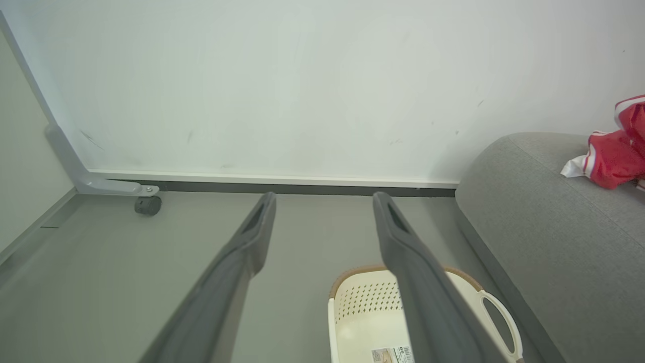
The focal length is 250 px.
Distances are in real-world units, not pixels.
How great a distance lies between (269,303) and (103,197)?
1.967 feet

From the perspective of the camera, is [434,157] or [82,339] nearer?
[82,339]

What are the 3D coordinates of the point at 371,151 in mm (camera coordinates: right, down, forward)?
(140, -120, 736)

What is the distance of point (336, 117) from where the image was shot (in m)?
0.660

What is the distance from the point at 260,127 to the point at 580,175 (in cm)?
70.6

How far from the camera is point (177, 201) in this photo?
28.27 inches

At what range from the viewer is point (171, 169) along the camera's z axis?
706mm

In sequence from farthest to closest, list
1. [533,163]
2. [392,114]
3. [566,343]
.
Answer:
[392,114] → [533,163] → [566,343]

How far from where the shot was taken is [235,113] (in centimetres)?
62.6

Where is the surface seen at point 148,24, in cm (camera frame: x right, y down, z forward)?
(-37.1, -35.2, 48.8)

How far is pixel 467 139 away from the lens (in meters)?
0.743

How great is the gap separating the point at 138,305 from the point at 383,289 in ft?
1.691

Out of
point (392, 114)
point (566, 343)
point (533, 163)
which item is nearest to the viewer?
point (566, 343)

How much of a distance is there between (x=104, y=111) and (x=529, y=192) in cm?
100.6

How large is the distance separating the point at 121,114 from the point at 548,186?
0.987m

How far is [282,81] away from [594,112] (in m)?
0.957

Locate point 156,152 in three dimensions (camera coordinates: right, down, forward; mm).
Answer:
(-470, -110, 668)

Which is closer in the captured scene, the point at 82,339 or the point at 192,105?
the point at 82,339

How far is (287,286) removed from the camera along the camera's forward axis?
22.51 inches

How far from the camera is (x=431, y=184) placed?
82.8cm

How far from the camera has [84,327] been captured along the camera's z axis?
1.445 feet

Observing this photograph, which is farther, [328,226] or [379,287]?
[328,226]

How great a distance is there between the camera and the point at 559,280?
422mm
